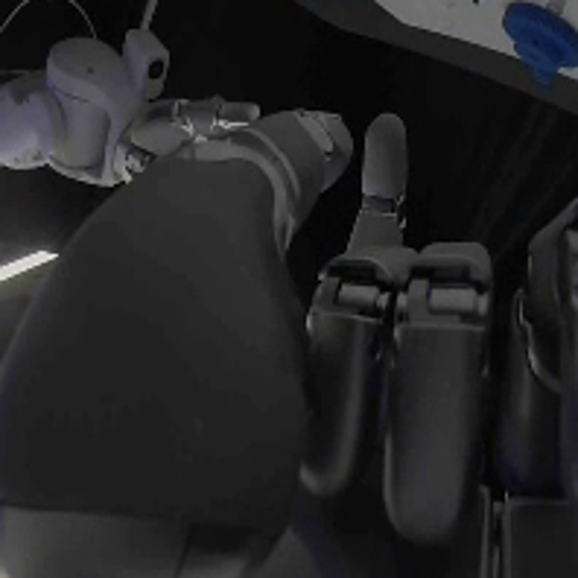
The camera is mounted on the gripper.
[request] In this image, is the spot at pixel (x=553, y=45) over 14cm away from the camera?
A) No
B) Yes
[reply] B
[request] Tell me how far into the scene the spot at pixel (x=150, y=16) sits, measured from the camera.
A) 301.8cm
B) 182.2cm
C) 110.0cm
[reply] C
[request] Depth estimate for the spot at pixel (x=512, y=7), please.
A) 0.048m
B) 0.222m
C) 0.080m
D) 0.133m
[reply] B
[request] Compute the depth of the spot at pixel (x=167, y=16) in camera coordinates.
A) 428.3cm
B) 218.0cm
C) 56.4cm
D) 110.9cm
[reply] D
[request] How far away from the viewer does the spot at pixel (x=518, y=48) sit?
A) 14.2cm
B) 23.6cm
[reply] B
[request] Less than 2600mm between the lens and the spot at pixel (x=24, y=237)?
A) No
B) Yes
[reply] B
